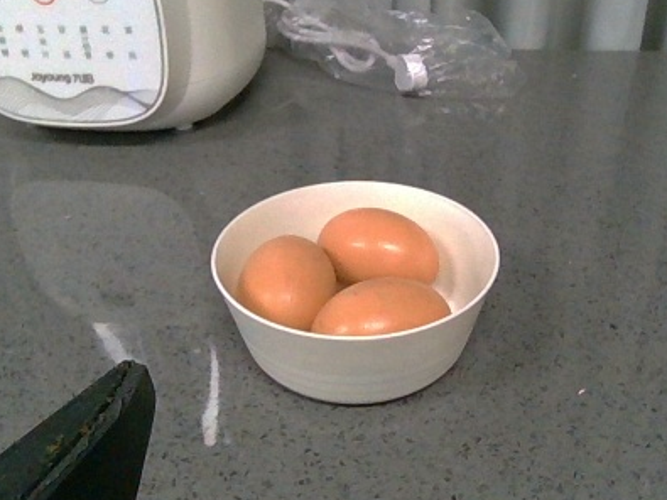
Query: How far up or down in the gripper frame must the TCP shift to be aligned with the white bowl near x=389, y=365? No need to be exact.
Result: down by 4 in
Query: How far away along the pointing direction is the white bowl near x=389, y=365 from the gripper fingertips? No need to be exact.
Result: around 4 in
